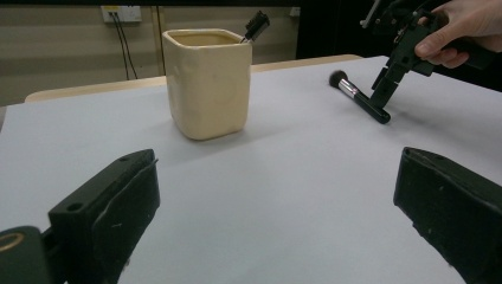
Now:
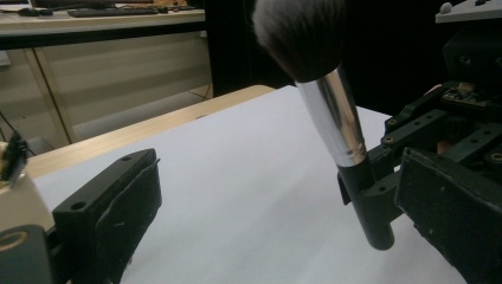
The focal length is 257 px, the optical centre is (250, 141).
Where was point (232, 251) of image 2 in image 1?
[345, 136]
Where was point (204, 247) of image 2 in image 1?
[324, 130]
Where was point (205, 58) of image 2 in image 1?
[290, 36]
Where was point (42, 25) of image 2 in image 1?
out of view
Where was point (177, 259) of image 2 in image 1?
[306, 132]
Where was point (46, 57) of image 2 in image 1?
[165, 18]
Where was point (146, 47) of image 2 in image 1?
[241, 19]
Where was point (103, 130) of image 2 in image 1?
hidden
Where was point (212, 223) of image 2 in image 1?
[328, 121]
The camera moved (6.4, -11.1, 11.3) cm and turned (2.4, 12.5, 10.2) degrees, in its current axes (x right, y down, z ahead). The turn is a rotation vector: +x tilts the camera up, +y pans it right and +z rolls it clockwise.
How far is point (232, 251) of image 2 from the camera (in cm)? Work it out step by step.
Same point in image 1: (345, 136)
Lens distortion: small
Corrected for the turn = (345, 136) rotated by (-2.4, -12.5, -10.2) degrees = (284, 136)
Disparity in y = 136 - 251 = -115 px
Pixels from centre = 136 - 141 = -5 px
Depth = (focal length · move down - pixels from centre · move ahead) / disparity = (257 · (-11.1) - (-5) · 11.3) / (-115) = (-2852.7 - (-56.5)) / (-115) = -2796.2 / (-115) = 24.3 cm
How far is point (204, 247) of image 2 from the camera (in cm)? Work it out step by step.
Same point in image 1: (324, 130)
Lens distortion: small
Corrected for the turn = (324, 130) rotated by (-2.4, -12.5, -10.2) degrees = (264, 133)
Disparity in y = 133 - 247 = -114 px
Pixels from centre = 133 - 141 = -8 px
Depth = (focal length · move down - pixels from centre · move ahead) / disparity = (257 · (-11.1) - (-8) · 11.3) / (-114) = (-2852.7 - (-90.4)) / (-114) = -2762.3 / (-114) = 24.2 cm
